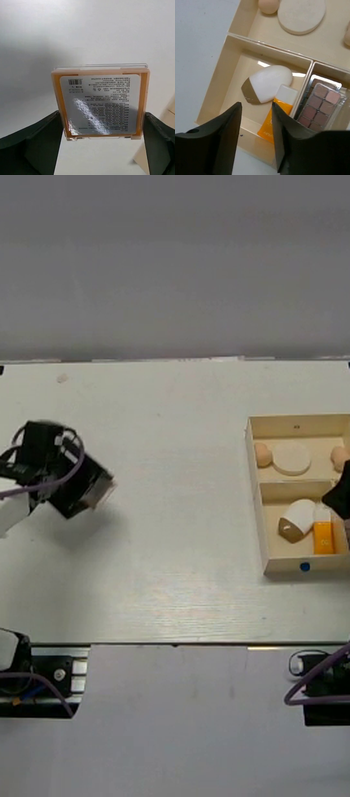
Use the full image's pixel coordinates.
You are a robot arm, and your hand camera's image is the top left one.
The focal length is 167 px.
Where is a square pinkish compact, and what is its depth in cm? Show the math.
Location: (100, 103)
Edges: (57, 103), (146, 101)
Span in the image = sqrt((146 - 57)**2 + (103 - 101)**2) = 89 px
Real span ~ 7.1 cm
Depth = focal length * real span / span in the image = 167 * 7.1 / 89 = 13.3 cm
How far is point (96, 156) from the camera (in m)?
0.350
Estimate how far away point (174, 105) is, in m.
0.421
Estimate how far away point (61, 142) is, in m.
0.273
